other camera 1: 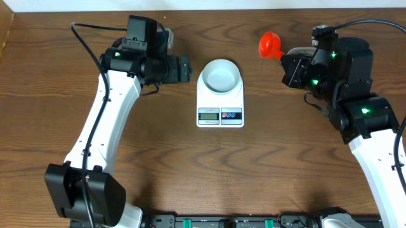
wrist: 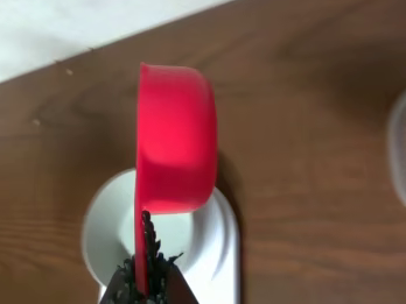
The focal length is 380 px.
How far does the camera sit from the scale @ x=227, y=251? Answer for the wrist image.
The distance between the lens and the scale @ x=227, y=251 is 36.7 centimeters.

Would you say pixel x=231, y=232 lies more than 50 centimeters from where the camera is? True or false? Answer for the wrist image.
false

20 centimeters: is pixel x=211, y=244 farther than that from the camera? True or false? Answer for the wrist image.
true

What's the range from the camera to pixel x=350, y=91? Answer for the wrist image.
The depth of pixel x=350, y=91 is 40.9 centimeters.

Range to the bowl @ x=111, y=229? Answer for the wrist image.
The bowl @ x=111, y=229 appears at a camera distance of 38.9 centimeters.

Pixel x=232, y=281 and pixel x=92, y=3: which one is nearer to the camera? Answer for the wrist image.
Out of pixel x=232, y=281 and pixel x=92, y=3, closest to the camera is pixel x=232, y=281.

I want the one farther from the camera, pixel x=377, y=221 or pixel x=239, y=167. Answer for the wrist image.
Of the two, pixel x=377, y=221 and pixel x=239, y=167, the farther is pixel x=239, y=167.

